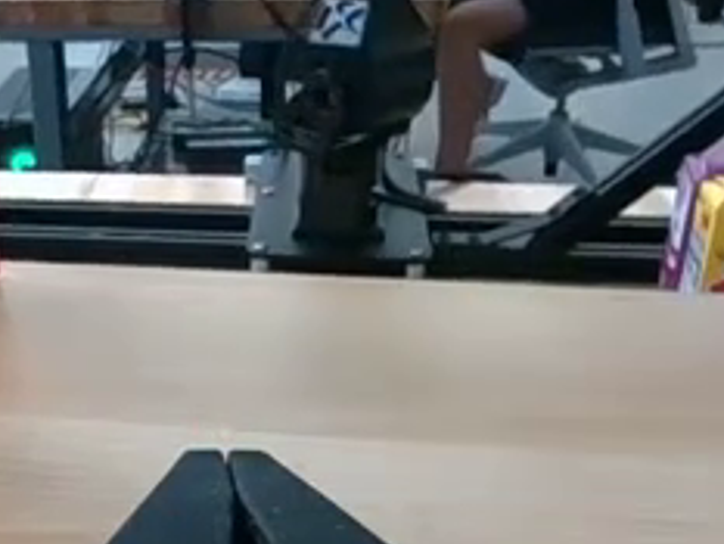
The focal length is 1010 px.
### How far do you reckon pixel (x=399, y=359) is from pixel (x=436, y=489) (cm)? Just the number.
6.9

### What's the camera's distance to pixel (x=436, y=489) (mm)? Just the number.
279

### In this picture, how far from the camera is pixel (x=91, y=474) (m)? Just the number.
0.271

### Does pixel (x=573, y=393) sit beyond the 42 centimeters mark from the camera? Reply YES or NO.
NO.

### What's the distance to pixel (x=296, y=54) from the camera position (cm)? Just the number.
68.2

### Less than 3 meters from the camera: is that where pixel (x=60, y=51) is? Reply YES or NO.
YES.

